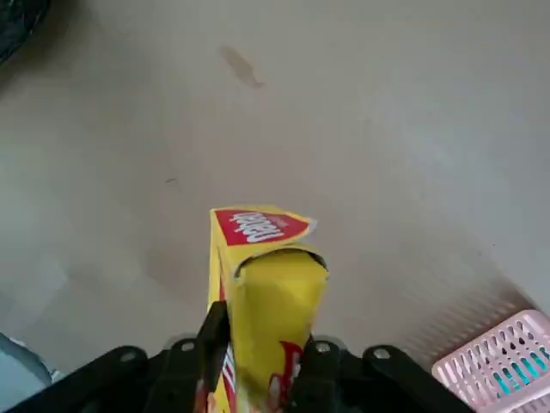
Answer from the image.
more distant: point x=163, y=199 or point x=302, y=379 - Point x=163, y=199
depth at point x=449, y=52 - 447 mm
shallower of point x=197, y=257 and point x=175, y=98 - Point x=175, y=98
farthest of point x=388, y=354 and point x=16, y=101 - Point x=16, y=101
straight-line distance point x=302, y=379 to point x=163, y=199 - 501 mm
